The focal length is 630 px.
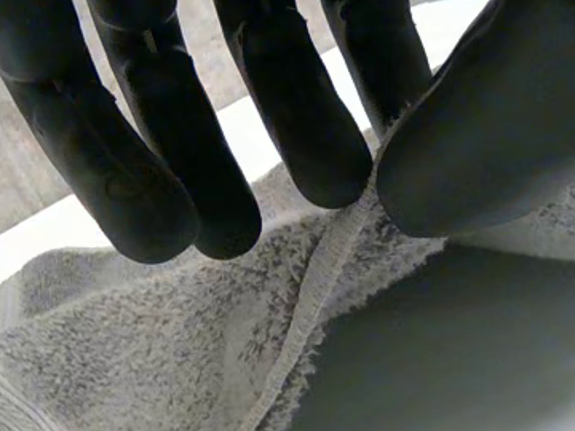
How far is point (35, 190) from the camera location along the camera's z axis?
73.0cm

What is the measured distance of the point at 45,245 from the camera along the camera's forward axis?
2.050 feet

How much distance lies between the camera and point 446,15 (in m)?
0.86

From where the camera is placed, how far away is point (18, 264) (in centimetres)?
60.8

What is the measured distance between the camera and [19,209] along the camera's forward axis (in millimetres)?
722

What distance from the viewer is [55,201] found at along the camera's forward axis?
743 millimetres
